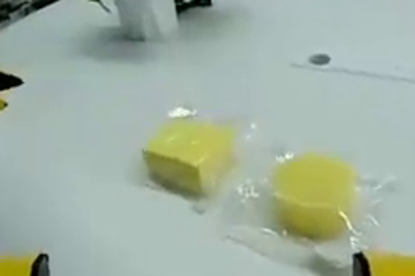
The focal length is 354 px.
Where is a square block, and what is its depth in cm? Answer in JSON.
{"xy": [189, 154], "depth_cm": 37.9}
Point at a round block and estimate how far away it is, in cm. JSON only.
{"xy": [311, 193], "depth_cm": 29.8}
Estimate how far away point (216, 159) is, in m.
0.383
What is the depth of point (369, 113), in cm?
43.0
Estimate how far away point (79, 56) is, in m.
0.899
